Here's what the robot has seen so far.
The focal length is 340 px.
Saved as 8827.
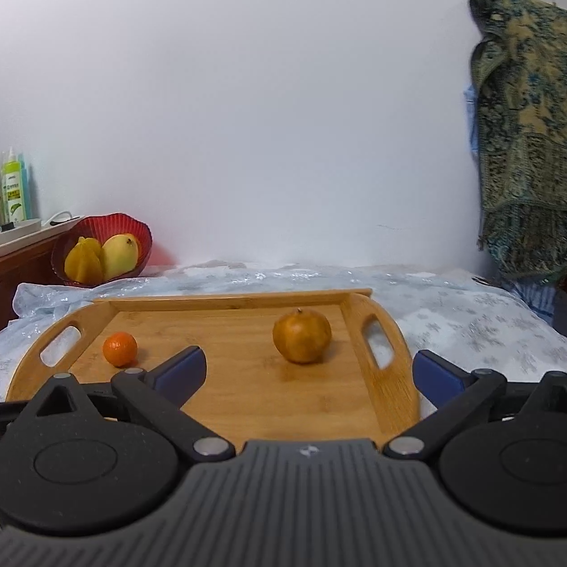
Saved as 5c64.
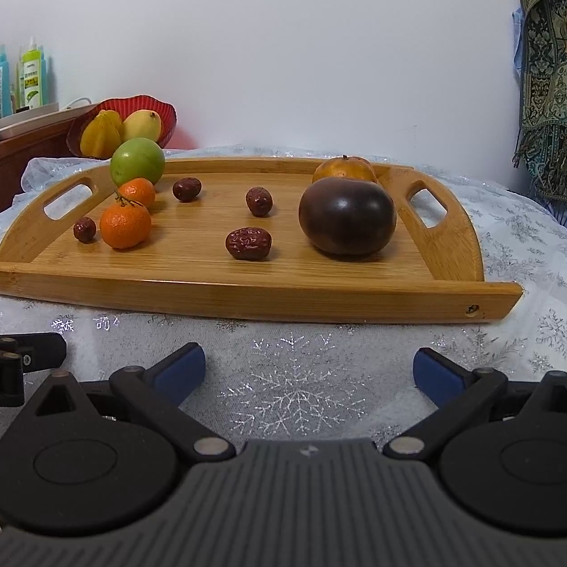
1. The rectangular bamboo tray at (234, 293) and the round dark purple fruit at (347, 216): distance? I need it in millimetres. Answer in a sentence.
The Euclidean distance from the rectangular bamboo tray at (234, 293) to the round dark purple fruit at (347, 216) measures 81 mm.
